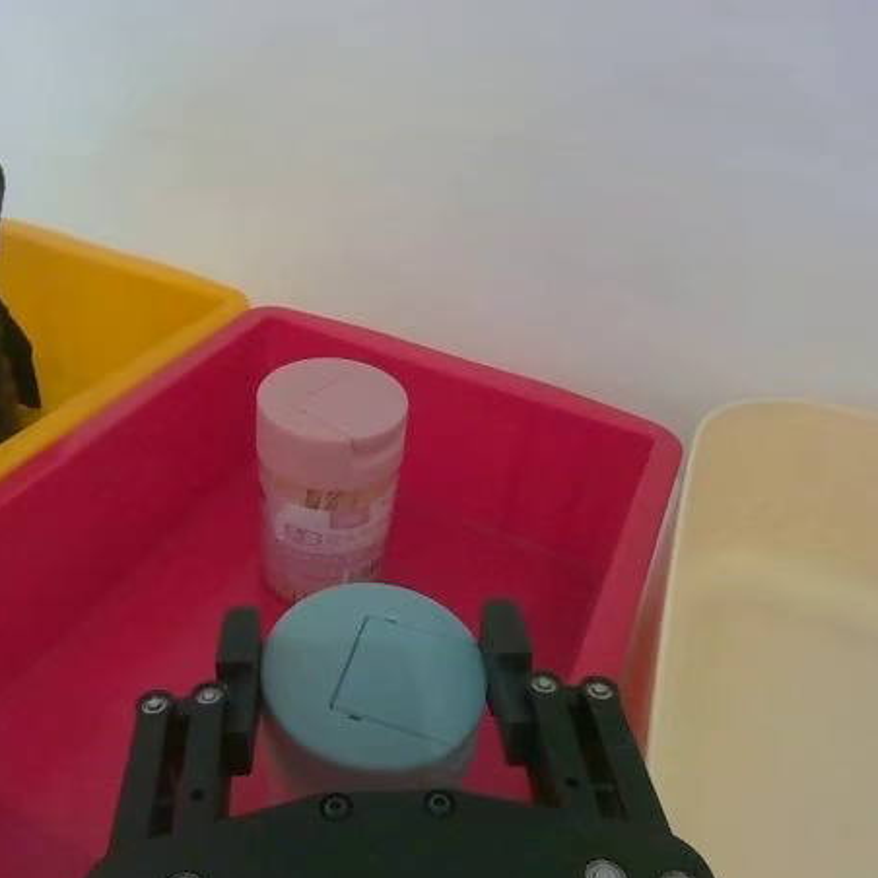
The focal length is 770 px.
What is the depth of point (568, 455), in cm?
28.5
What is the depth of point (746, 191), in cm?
30.7
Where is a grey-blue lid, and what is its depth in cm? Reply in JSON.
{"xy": [371, 680], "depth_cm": 16.3}
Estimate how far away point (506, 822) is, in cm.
10.8
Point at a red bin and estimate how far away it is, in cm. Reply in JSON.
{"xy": [105, 583], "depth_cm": 27.6}
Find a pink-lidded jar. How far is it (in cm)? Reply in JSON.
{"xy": [329, 476], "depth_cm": 24.0}
